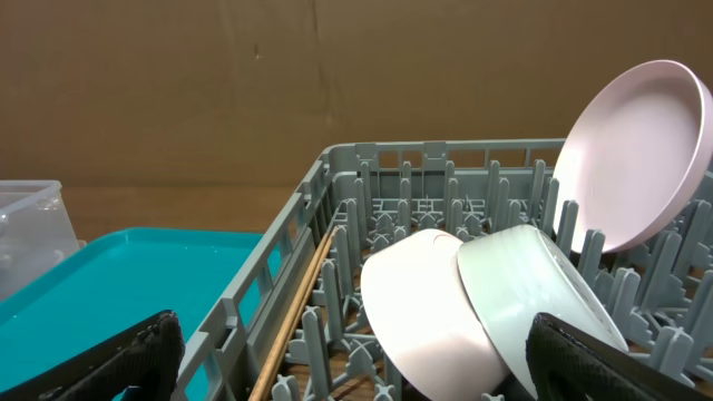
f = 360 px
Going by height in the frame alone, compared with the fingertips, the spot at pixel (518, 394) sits lower.
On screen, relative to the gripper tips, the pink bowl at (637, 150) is higher.
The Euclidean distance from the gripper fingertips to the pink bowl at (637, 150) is 357 millimeters.
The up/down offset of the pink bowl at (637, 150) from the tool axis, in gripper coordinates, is 25 millimeters down.
